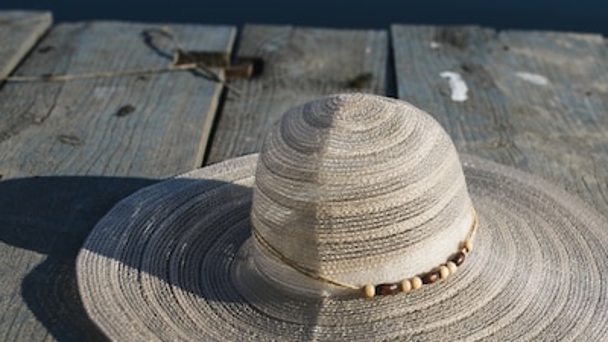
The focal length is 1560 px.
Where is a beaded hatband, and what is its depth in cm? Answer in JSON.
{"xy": [385, 286], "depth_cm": 120.3}
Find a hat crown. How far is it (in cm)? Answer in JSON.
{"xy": [357, 193], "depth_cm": 116.7}
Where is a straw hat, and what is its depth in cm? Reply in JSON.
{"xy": [365, 281], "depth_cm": 119.9}
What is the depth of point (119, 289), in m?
1.207
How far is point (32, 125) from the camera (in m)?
1.503
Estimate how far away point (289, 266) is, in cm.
119.8
